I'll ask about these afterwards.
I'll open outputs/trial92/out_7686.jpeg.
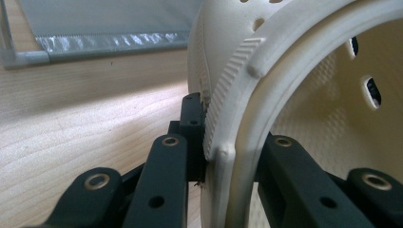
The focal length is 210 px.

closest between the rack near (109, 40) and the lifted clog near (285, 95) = lifted clog
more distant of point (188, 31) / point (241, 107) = point (188, 31)
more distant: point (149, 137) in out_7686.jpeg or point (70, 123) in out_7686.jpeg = point (149, 137) in out_7686.jpeg
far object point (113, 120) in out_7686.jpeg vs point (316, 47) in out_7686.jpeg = point (113, 120) in out_7686.jpeg
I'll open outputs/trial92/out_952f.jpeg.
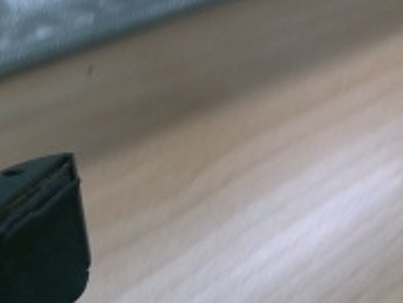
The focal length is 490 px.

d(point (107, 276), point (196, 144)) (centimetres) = 5.8
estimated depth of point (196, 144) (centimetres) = 19.1
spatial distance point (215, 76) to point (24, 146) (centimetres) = 7.7
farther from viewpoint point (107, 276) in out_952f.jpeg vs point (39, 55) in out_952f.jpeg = point (39, 55) in out_952f.jpeg
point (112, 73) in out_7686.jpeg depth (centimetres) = 24.3
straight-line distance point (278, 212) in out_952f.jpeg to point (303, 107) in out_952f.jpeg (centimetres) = 5.1
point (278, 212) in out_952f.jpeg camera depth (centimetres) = 17.3
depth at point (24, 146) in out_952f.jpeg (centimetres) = 19.1
